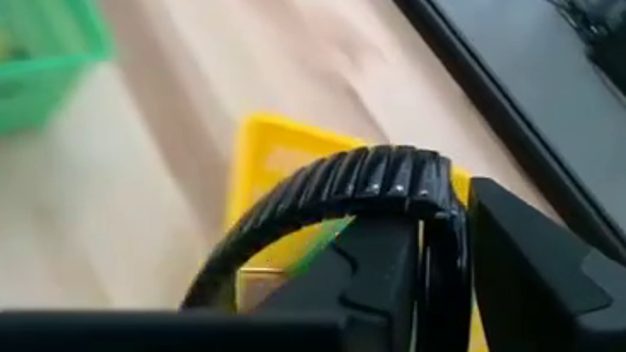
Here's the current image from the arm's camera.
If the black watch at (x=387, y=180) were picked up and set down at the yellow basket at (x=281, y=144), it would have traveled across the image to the left.
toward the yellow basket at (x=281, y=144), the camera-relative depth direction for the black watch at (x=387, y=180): farther
